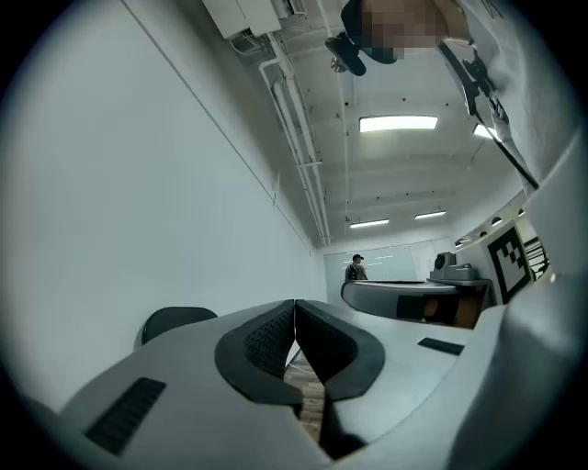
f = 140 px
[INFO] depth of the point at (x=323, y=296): 177.3 in
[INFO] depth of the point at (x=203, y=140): 28.2 in
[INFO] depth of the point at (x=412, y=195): 149.0 in
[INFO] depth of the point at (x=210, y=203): 30.9 in
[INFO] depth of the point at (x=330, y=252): 202.1 in
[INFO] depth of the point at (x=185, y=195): 24.0 in
